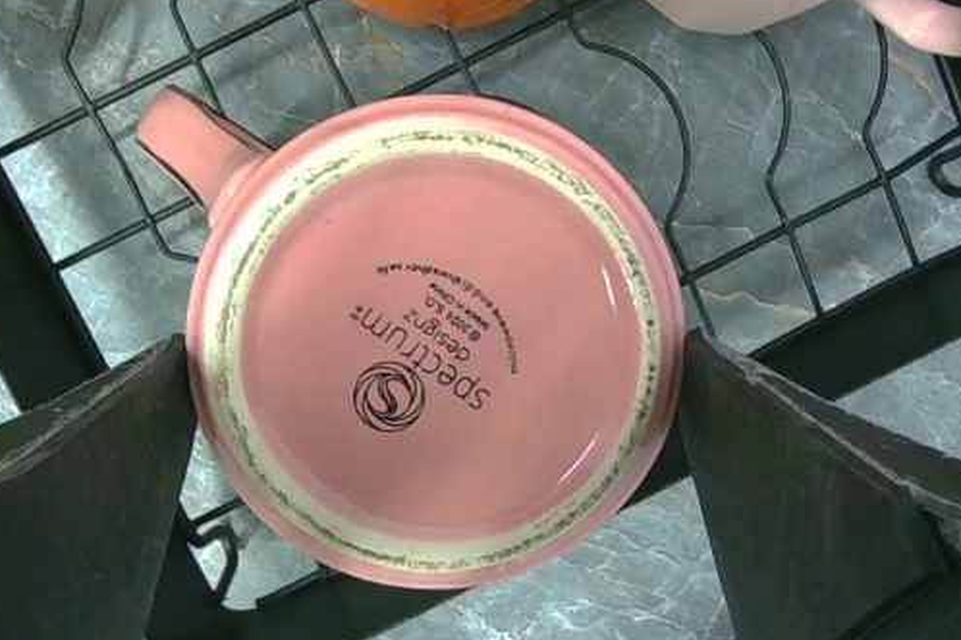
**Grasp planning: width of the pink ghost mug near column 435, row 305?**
0.083 m

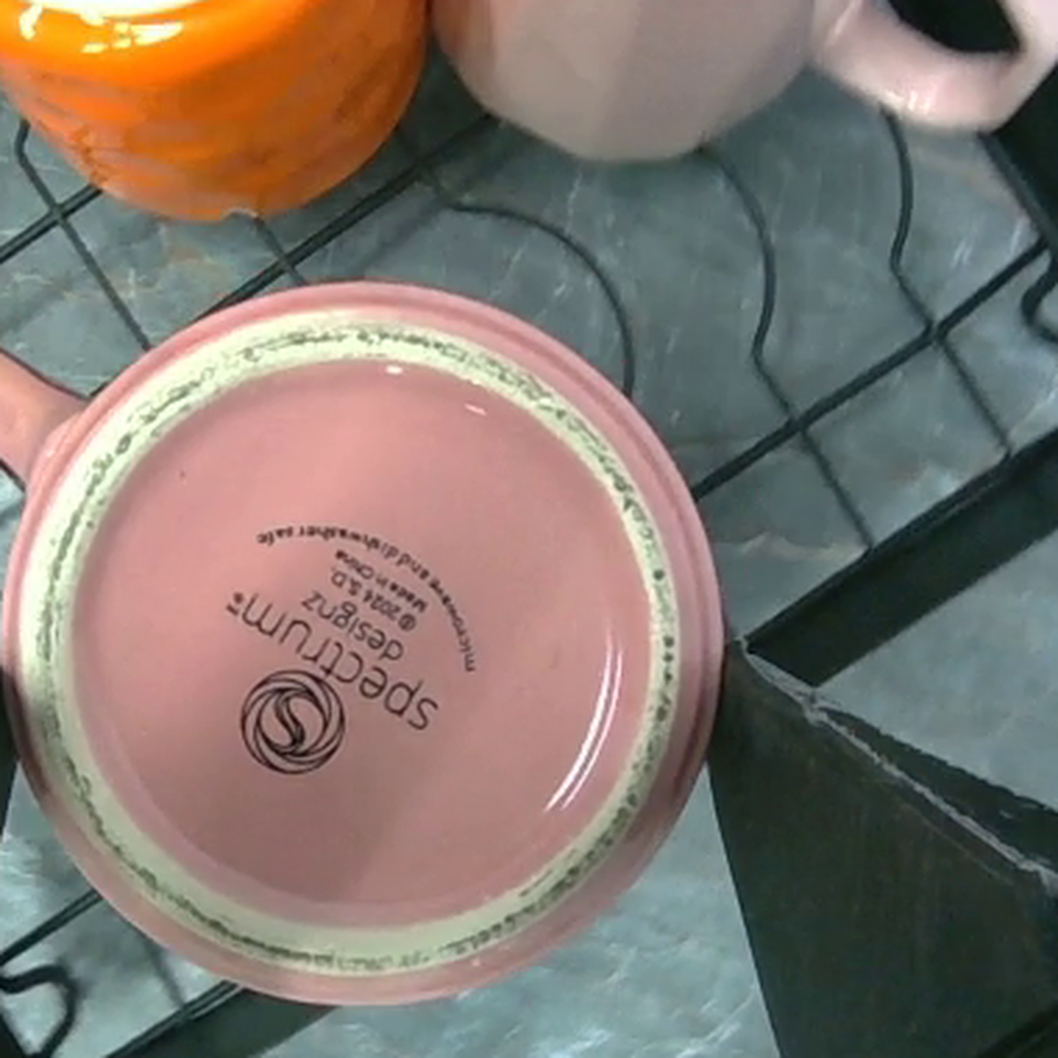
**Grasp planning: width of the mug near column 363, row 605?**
0.081 m

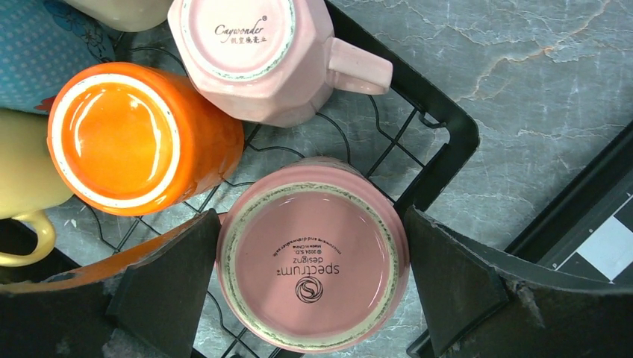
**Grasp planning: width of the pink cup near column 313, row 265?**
0.077 m

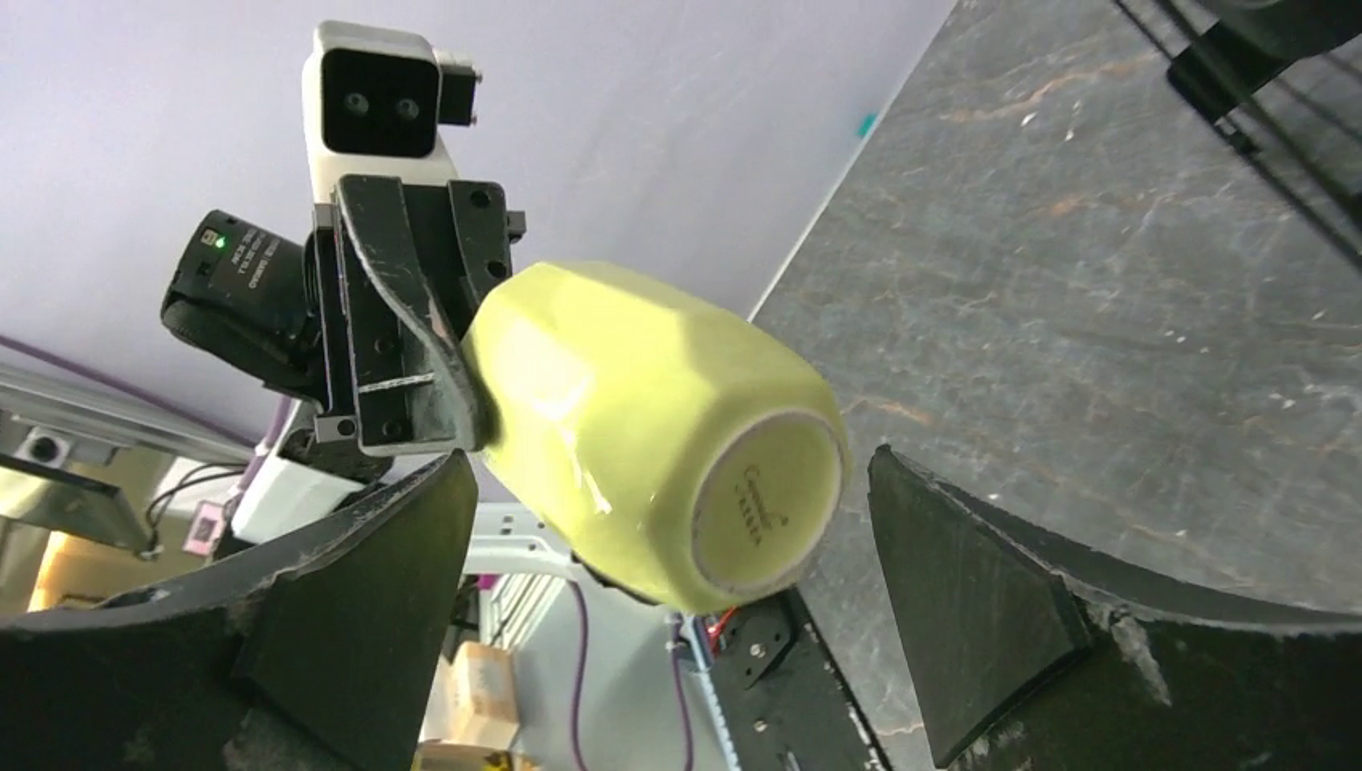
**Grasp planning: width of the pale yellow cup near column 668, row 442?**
0.070 m

